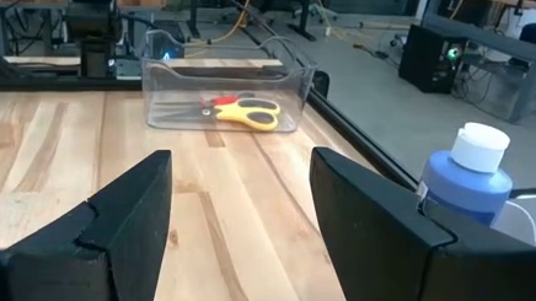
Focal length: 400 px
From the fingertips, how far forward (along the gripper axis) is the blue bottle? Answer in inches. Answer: 5
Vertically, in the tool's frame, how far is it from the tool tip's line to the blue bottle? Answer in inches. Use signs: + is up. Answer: -3
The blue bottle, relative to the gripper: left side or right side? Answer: right
